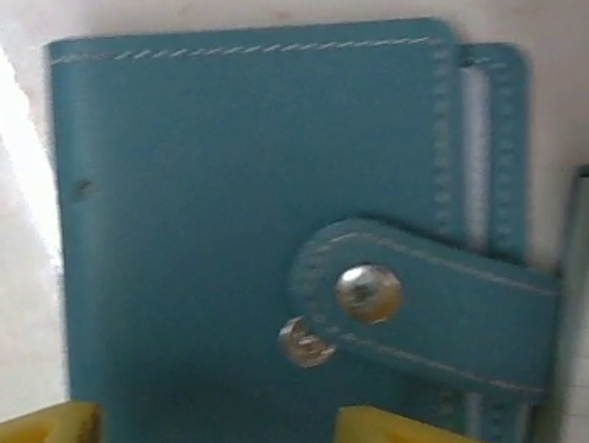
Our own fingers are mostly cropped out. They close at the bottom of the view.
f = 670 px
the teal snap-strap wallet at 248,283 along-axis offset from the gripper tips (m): 0.03
